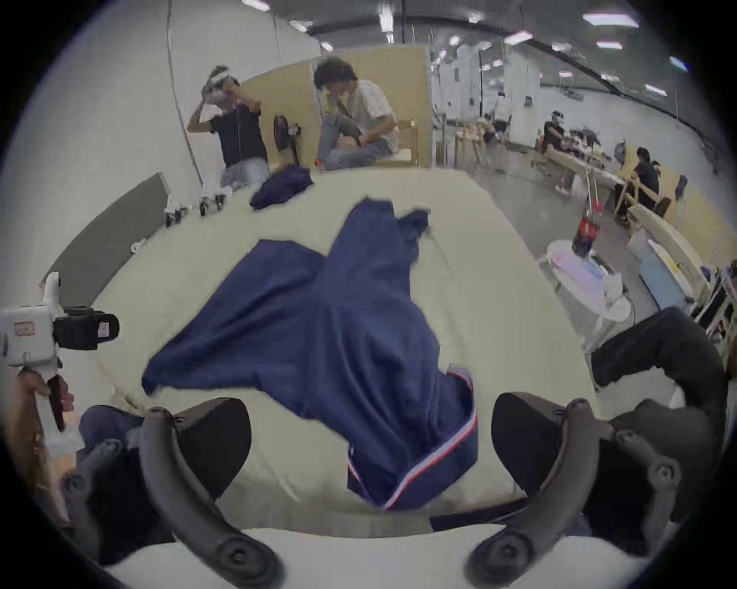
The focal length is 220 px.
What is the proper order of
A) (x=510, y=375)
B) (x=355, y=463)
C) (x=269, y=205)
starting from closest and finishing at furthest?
1. (x=355, y=463)
2. (x=510, y=375)
3. (x=269, y=205)

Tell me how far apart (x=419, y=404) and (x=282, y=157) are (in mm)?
2244

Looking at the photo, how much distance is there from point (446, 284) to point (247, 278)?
40.8cm

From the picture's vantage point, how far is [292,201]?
0.757 m

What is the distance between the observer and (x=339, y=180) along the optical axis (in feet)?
2.896

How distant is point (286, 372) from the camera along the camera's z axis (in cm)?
28.2

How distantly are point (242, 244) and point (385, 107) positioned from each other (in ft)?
3.937

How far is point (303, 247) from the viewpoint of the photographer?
0.482 meters

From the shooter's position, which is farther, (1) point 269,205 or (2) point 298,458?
(1) point 269,205

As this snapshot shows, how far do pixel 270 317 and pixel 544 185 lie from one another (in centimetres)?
367.3

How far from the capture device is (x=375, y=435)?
207 millimetres

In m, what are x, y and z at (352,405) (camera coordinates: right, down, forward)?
(-0.018, 0.126, 0.230)

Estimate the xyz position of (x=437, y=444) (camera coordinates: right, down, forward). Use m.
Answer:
(0.072, 0.157, 0.187)

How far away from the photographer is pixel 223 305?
382 millimetres

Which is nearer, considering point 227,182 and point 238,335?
point 238,335

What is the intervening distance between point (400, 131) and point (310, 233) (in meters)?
1.352

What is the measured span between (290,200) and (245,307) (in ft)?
1.883

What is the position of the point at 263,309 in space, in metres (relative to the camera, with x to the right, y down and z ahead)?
(-0.187, 0.026, 0.361)

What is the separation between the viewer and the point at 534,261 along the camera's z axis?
40.6 cm

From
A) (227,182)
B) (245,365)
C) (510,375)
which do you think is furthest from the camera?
(227,182)

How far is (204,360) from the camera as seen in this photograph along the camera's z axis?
0.994 feet

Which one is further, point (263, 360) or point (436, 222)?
point (436, 222)

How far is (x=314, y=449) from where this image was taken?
21.5 centimetres
